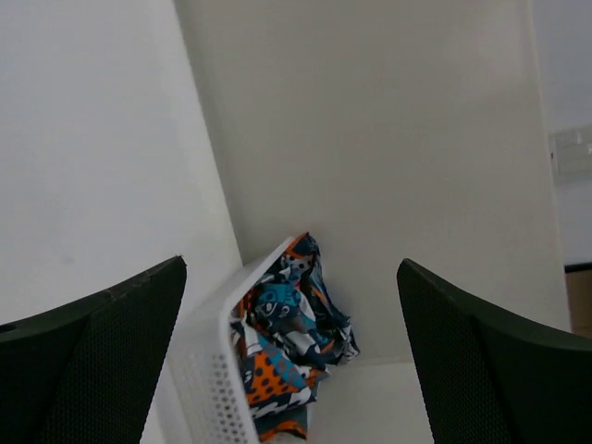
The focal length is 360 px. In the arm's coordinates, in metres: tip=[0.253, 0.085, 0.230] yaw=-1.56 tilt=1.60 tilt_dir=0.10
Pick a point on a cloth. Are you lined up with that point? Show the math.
Cloth: pixel (290, 333)
Spot straight below the gripper: left of the picture
Error right in the picture ≈ 0.384 m
Error up in the picture ≈ 0.185 m
Picture right, in the arm's axes = (cos(yaw), sin(yaw)) = (cos(-1.56), sin(-1.56)) = (0.011, -1.000)
Picture up, in the arm's axes = (-sin(yaw), cos(yaw)) = (1.000, 0.011)
Move = error right · picture right + error up · picture up = 0.384 · (0.011, -1.000) + 0.185 · (1.000, 0.011) = (0.189, -0.382) m
Target = tip + move = (0.253, 0.085) + (0.189, -0.382) = (0.442, -0.297) m
Length of the move = √(0.189² + (-0.382)²) = 0.426 m
Lined up (within 0.02 m)? 0.426 ≥ 0.02, so no
